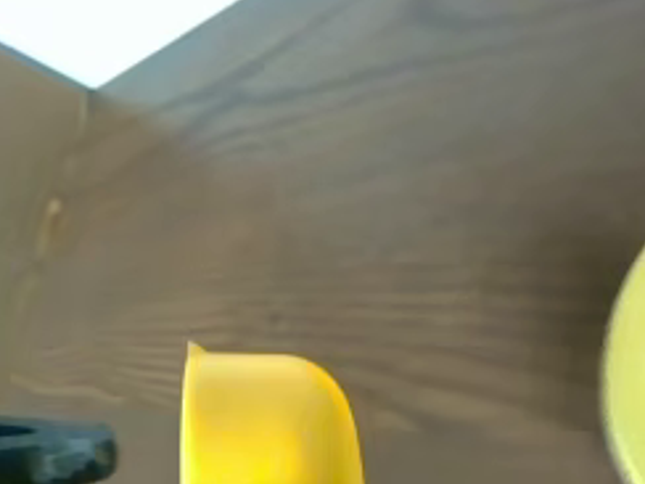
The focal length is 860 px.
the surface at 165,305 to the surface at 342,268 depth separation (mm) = 145
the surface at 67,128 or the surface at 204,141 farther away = surface at 67,128
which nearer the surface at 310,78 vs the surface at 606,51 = surface at 606,51
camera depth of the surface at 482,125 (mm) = 453
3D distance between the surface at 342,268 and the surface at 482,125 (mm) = 107
